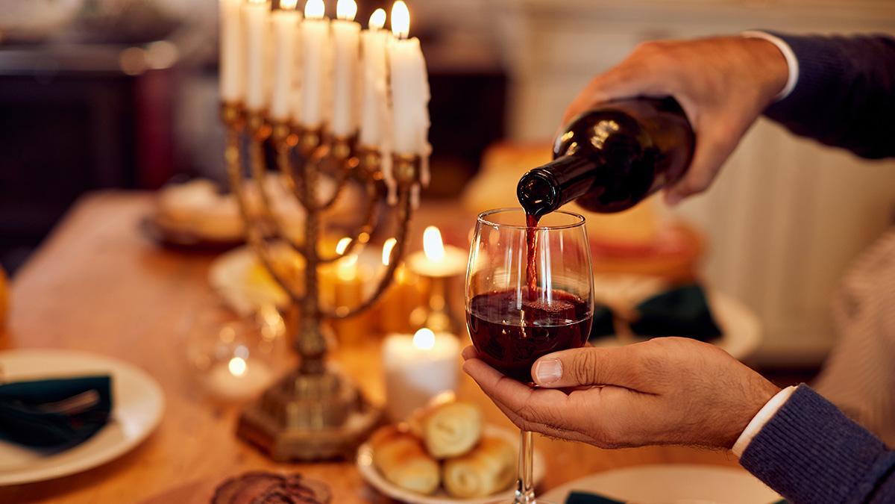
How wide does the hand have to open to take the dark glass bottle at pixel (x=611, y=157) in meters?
0.080 meters
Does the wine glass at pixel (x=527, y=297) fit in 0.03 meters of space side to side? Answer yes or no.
no
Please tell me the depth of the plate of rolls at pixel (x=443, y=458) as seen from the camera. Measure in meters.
1.017 meters
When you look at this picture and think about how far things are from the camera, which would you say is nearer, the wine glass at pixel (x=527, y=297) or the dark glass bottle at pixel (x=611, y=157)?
the wine glass
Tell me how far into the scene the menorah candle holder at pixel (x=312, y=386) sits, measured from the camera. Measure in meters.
1.097 meters
